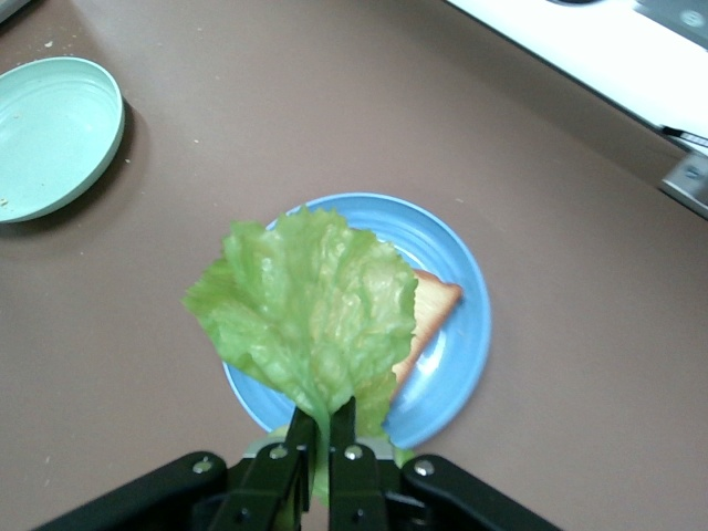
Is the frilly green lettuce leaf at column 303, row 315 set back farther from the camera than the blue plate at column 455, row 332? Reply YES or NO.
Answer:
NO
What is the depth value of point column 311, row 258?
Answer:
15.7 centimeters
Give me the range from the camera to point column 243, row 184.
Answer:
39.5 centimeters
